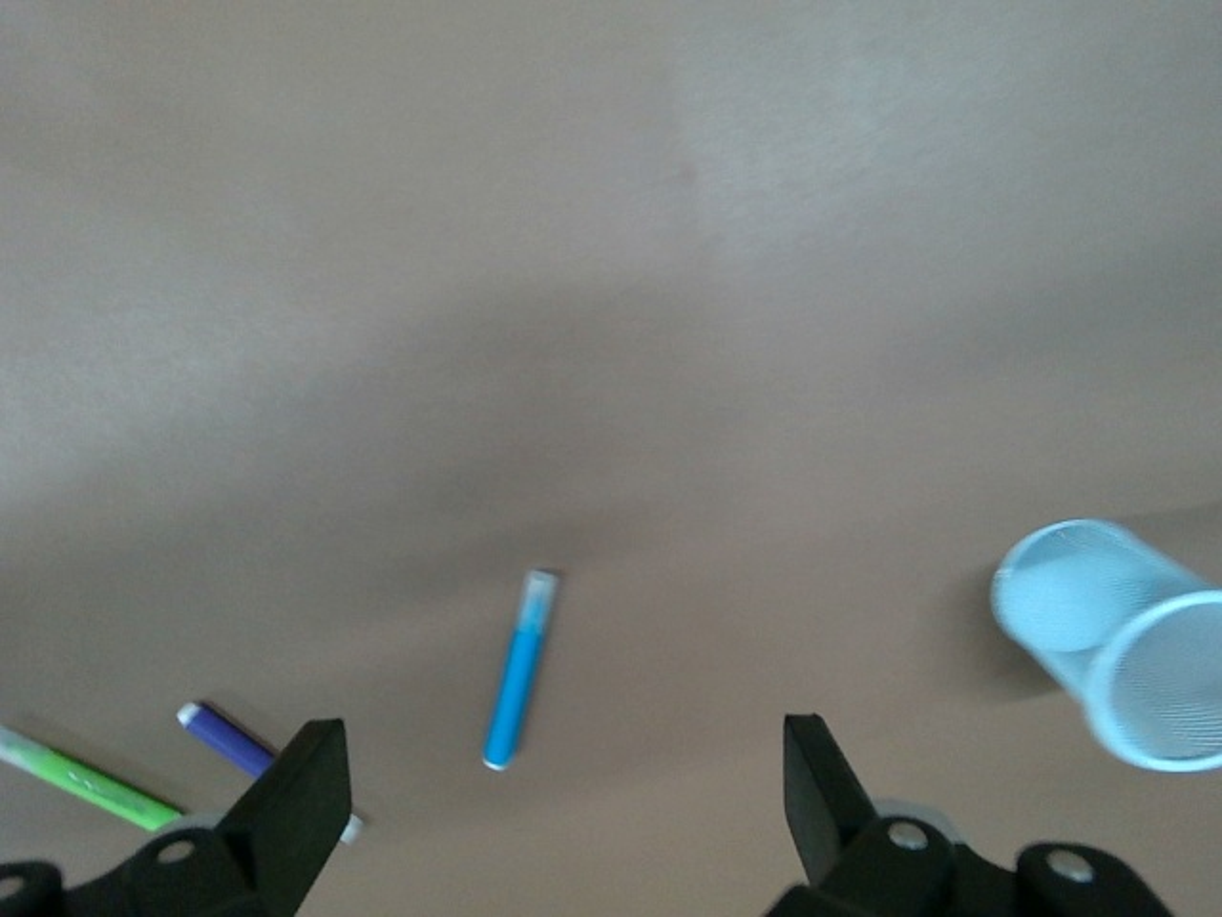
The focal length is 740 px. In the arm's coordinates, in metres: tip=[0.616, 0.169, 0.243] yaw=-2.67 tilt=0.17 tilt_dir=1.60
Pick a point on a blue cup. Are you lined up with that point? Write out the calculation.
Blue cup: pixel (1121, 625)
Going straight down, the gripper lands at: (625, 447)
Error right in the picture ≈ 0.223 m
Error up in the picture ≈ -0.056 m
Picture right, in the arm's axes = (cos(yaw), sin(yaw)) = (cos(-2.67), sin(-2.67)) = (-0.891, -0.454)
Picture up, in the arm's axes = (-sin(yaw), cos(yaw)) = (0.454, -0.891)
Move = error right × picture right + error up × picture up = 0.223 × (-0.891, -0.454) + (-0.056) × (0.454, -0.891) = (-0.224, -0.051) m
New position = tip + move = (0.616, 0.169) + (-0.224, -0.051) = (0.392, 0.118) m
Distance to move = √((-0.224)² + (-0.051)²) = 0.230 m
Lined up (within 0.02 m)? 0.230 ≥ 0.02, so no
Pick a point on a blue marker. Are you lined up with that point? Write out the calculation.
Blue marker: pixel (541, 583)
Going straight down, the gripper lands at: (625, 447)
Error right in the picture ≈ -0.047 m
Error up in the picture ≈ -0.079 m
Picture right, in the arm's axes = (cos(yaw), sin(yaw)) = (cos(-2.67), sin(-2.67)) = (-0.891, -0.454)
Picture up, in the arm's axes = (-sin(yaw), cos(yaw)) = (0.454, -0.891)
Move = error right × picture right + error up × picture up = -0.047 × (-0.891, -0.454) + (-0.079) × (0.454, -0.891) = (0.006, 0.092) m
New position = tip + move = (0.616, 0.169) + (0.006, 0.092) = (0.622, 0.261) m
Distance to move = √(0.006² + 0.092²) = 0.092 m
Lined up (within 0.02 m)? 0.092 ≥ 0.02, so no
